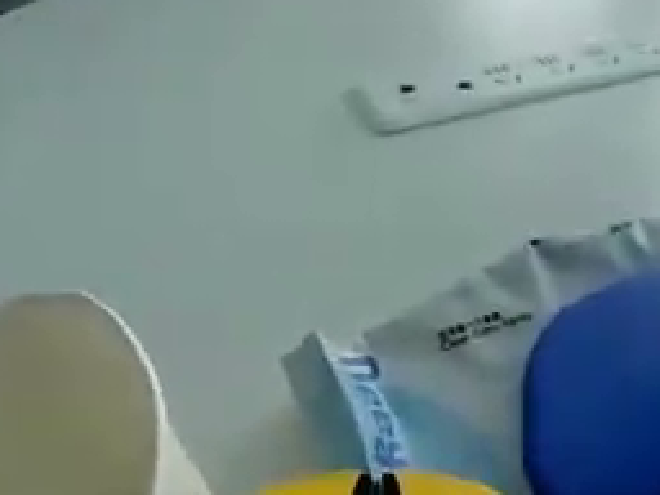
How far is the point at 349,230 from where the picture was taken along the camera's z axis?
22.6 centimetres

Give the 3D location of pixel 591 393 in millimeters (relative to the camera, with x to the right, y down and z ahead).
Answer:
(76, 43, 143)

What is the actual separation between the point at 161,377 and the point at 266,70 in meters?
0.231

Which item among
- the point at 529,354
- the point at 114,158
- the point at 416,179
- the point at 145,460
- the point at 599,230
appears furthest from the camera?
the point at 114,158

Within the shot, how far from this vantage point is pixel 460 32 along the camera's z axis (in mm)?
363

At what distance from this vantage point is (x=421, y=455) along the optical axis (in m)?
0.142

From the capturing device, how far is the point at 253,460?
0.156 meters

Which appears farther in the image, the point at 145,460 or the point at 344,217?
the point at 344,217

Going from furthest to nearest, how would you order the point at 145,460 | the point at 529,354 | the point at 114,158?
the point at 114,158 → the point at 529,354 → the point at 145,460

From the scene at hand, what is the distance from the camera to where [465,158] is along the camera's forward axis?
254 millimetres

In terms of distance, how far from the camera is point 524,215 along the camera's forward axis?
0.723ft

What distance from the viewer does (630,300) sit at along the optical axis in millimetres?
163

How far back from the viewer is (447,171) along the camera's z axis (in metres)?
0.248

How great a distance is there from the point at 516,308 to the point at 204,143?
192 mm

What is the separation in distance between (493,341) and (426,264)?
5.1 cm

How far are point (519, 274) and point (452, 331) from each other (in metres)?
0.034

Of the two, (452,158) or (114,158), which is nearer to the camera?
(452,158)

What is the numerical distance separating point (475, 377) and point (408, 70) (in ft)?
0.735

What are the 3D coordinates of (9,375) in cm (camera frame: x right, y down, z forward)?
(-6.3, 2.5, 9.2)

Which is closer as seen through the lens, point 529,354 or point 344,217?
point 529,354

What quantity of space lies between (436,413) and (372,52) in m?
0.268

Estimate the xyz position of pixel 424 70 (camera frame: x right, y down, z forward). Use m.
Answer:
(0.058, -0.110, 0.323)

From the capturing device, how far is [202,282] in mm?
214
